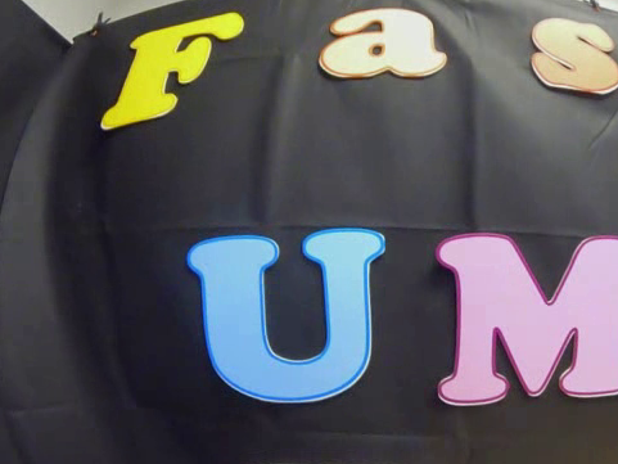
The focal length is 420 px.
**In this picture, how far from the camera is the spot at pixel (410, 93)?**
Approx. 719 mm

**how far away is the spot at pixel (188, 183) from the camera in this shot**
Approx. 763 mm

**Farther one, the spot at pixel (156, 185) or the spot at pixel (470, 258)?**
The spot at pixel (156, 185)

**the depth at the spot at pixel (243, 262)?**
Approx. 700 mm

**Please determine how far apart the spot at pixel (138, 463) and the spot at pixel (188, 183) are.**
Approx. 635 mm

**Find the real distance, not the image one, between the spot at pixel (156, 185) and the spot at pixel (410, 93).**
Approx. 511 mm

**Range to the spot at pixel (231, 188)?**
Approx. 739 mm

